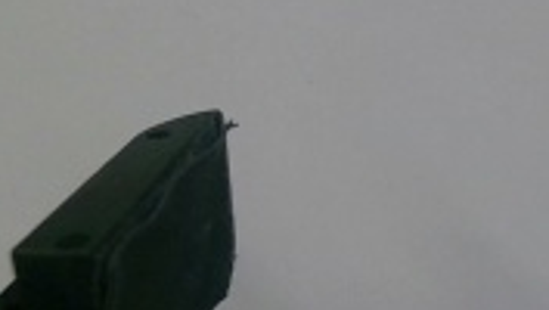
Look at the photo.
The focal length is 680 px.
- real distance the spot at <206, 156> to the spot at <234, 153>: 110 millimeters.
- foreground pick, the spot at <454, 119> vs the spot at <206, 156>: The spot at <206, 156>.
- viewer distance to the spot at <234, 153>: 201 millimeters.
